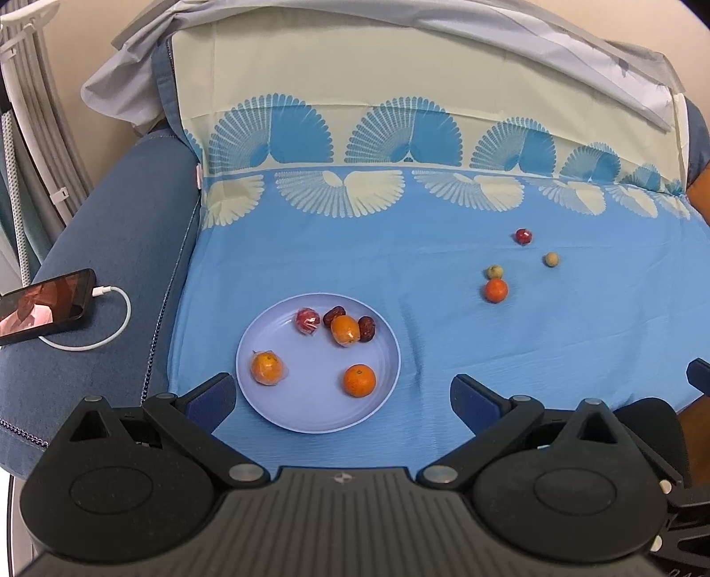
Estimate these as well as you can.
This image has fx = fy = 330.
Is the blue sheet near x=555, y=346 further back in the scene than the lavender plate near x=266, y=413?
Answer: Yes.
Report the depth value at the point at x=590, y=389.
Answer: Maybe 0.367 meters.
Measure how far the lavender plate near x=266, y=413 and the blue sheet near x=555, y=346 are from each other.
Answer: Somewhere around 0.414 meters.
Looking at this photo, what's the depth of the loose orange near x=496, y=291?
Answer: 0.469 meters or so.
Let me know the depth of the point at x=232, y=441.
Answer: About 0.338 meters.
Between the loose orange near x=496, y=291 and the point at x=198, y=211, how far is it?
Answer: Roughly 0.570 meters in a straight line.
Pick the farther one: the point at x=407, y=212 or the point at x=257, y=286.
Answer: The point at x=407, y=212 is more distant.
